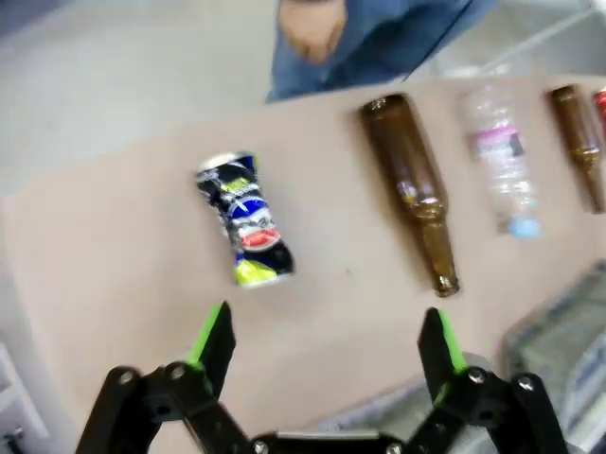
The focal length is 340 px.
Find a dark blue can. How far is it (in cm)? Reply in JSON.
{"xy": [243, 233], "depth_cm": 27.3}
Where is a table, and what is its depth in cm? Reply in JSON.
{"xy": [104, 264], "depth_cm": 26.8}
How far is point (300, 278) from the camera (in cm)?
31.5
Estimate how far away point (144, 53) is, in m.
0.961
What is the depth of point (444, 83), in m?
0.379
